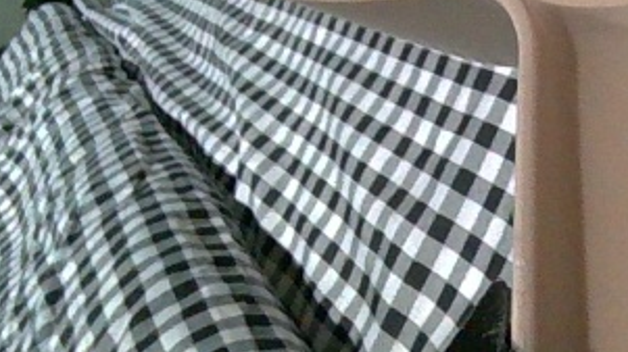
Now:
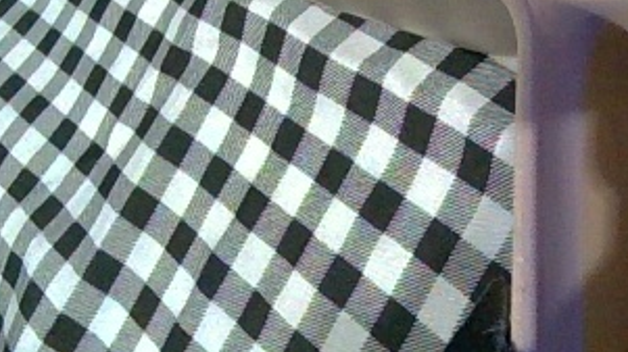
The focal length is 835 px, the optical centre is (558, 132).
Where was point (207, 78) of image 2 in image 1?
[505, 84]
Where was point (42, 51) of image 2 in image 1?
[383, 96]
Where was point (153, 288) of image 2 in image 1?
[477, 231]
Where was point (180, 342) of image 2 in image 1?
[500, 261]
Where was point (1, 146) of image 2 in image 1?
[360, 163]
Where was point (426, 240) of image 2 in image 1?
out of view
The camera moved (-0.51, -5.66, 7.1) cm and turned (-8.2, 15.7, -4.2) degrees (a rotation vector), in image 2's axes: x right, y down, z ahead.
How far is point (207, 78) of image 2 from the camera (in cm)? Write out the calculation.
Same point in image 1: (505, 84)
Lens distortion: small
Corrected for the turn = (505, 84) rotated by (8.2, -15.7, 4.2) degrees = (270, -58)
Parallax in y = -58 − 78 = -136 px
Pixels from centre = -58 − 132 = -190 px
Depth = (focal length × move down − pixels from centre × move ahead) ÷ parallax = (835 × (-5.66) − (-190) × 7.1) ÷ (-136) = (-4726.1 − (-1349)) ÷ (-136) = -3377.1 ÷ (-136) = 24.8 cm
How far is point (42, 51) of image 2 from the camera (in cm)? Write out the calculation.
Same point in image 1: (383, 96)
Lens distortion: small
Corrected for the turn = (383, 96) rotated by (8.2, -15.7, 4.2) degrees = (125, -60)
Parallax in y = -60 − 51 = -111 px
Pixels from centre = -60 − 132 = -192 px
Depth = (focal length × move down − pixels from centre × move ahead) ÷ parallax = (835 × (-5.66) − (-192) × 7.1) ÷ (-111) = (-4726.1 − (-1363.2)) ÷ (-111) = -3362.9 ÷ (-111) = 30.3 cm
